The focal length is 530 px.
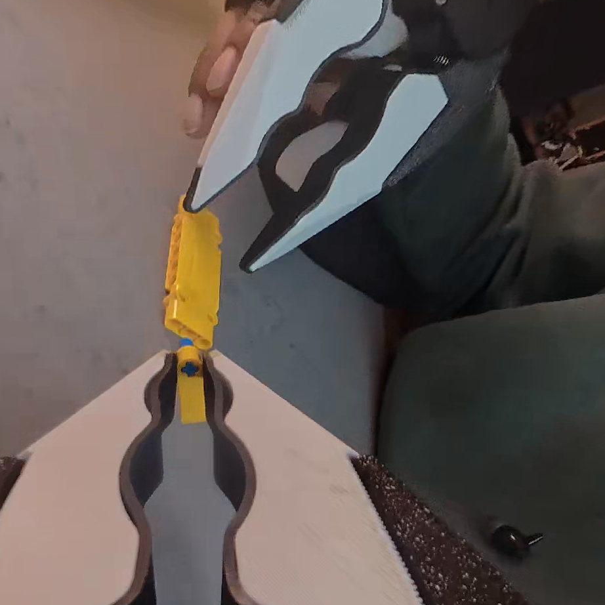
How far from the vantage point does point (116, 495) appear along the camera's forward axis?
0.256 feet

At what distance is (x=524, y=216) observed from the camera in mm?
417

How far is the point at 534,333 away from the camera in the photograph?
1.053ft

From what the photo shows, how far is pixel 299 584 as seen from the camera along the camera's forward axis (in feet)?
0.221

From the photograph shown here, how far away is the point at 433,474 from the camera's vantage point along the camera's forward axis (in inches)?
11.21

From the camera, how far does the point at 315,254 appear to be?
346 millimetres

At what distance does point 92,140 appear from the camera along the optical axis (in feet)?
0.712

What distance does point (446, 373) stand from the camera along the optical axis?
33.4 centimetres
